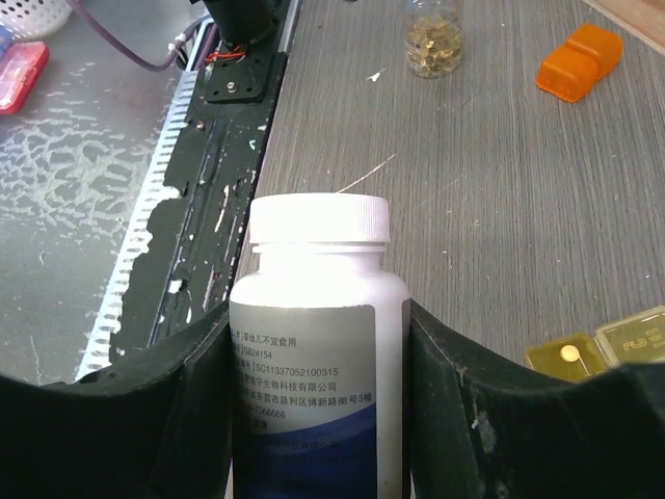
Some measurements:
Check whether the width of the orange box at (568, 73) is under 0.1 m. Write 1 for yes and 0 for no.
1

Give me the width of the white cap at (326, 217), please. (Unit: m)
0.01

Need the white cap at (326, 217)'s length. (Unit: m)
0.04

